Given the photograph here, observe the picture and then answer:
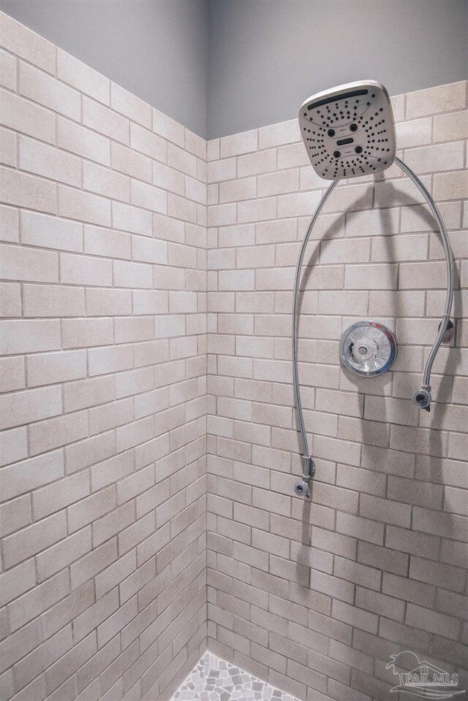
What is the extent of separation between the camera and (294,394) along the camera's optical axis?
1319 mm

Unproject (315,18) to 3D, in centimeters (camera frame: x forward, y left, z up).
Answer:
(119, -25, 104)

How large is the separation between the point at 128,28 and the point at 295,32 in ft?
1.74

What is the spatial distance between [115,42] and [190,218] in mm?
522

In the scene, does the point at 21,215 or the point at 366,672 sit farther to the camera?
the point at 366,672

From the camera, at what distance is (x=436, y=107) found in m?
1.05

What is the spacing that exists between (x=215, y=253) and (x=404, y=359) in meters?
0.77

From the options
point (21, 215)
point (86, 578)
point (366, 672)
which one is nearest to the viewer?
point (21, 215)

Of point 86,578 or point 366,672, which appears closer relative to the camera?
point 86,578

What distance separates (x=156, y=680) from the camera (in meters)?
1.32

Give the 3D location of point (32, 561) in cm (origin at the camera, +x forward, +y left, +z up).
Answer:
(90, 48, -50)

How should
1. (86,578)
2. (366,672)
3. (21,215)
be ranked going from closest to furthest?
1. (21,215)
2. (86,578)
3. (366,672)

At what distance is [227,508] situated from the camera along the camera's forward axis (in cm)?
150

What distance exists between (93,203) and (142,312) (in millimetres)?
336

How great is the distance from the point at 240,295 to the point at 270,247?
0.20 metres

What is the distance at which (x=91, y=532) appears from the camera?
3.45 feet

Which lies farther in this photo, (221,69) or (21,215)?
(221,69)

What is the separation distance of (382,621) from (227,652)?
682 millimetres

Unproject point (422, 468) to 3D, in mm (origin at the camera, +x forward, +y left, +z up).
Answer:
(1132, -559, -350)

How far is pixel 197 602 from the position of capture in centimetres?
151

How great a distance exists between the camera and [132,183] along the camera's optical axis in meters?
1.13

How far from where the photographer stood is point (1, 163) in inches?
31.6

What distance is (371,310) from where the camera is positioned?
1.17m
